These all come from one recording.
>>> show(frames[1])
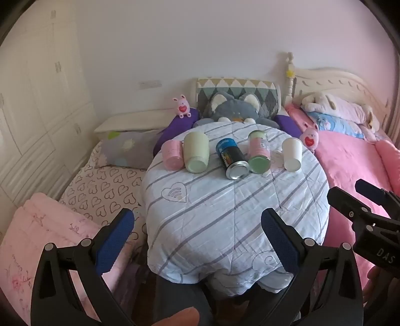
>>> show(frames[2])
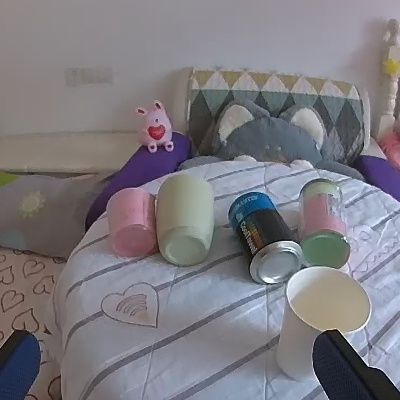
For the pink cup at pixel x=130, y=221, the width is 2 inches.
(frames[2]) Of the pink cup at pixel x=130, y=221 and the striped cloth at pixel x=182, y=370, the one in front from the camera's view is the striped cloth.
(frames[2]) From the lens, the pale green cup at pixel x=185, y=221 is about 15 inches away.
